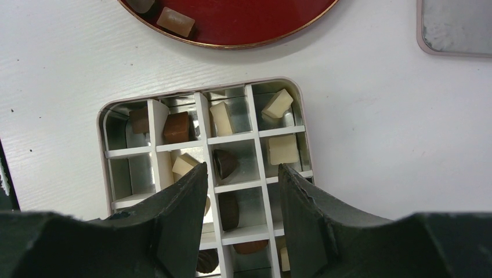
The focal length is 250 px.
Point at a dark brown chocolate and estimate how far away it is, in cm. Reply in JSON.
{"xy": [176, 127], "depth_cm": 23.9}
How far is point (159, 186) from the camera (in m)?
0.216
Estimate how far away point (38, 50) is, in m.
0.279
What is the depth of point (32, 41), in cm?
27.9
